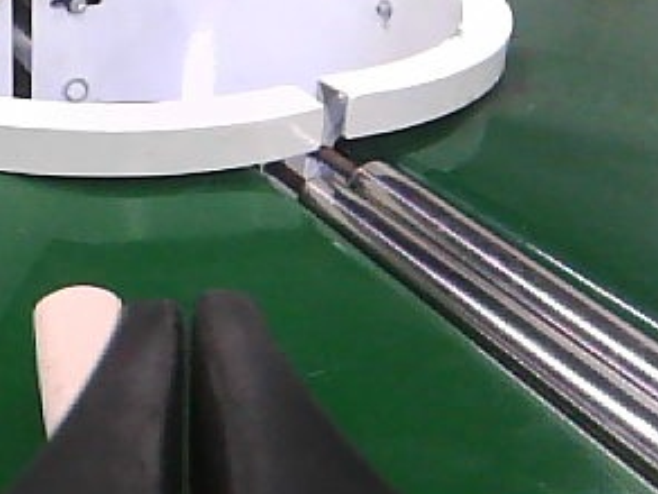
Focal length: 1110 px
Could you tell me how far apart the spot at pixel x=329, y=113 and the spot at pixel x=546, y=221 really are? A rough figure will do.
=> 0.15 metres.
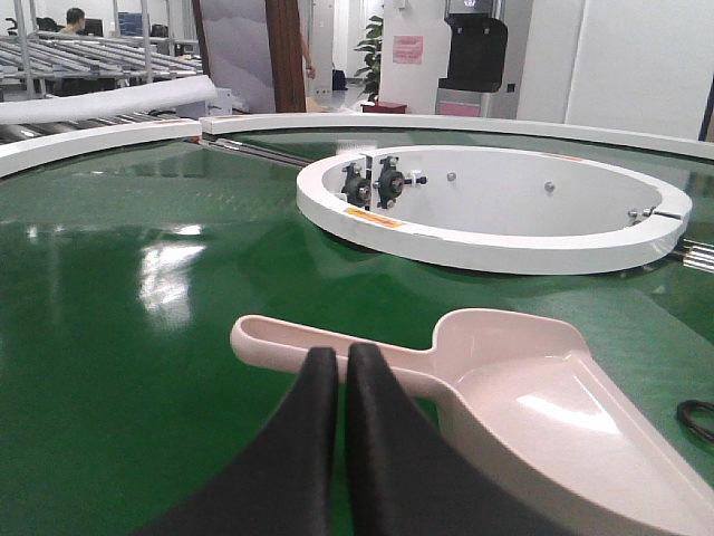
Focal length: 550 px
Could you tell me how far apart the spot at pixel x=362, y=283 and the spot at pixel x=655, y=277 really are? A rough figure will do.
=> 0.34 metres.
